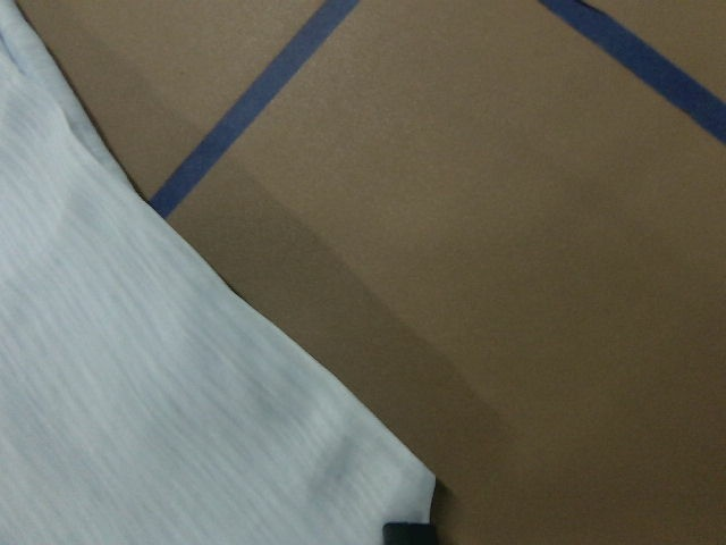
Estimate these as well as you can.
Q: Find the depth of the surface at 555,40. Answer in mm.
A: 172 mm
Q: i need the depth for the surface at 242,309
Answer in mm.
A: 178 mm
Q: The surface at 633,492 — depth? Answer in mm.
A: 155 mm
Q: 70 mm — is the surface at 609,512 closer than that to the camera? (yes/no)
A: No
Q: the depth at the surface at 601,122? Answer in mm.
A: 166 mm
Q: Between the surface at 562,421 and the surface at 609,512, how far is it? Answer in mm.
A: 29 mm
Q: So how far away from us is the surface at 593,56 in this picture? Answer in mm.
A: 169 mm
Q: From where this photo was taken, how far away is the surface at 562,421? Answer in mm.
A: 161 mm
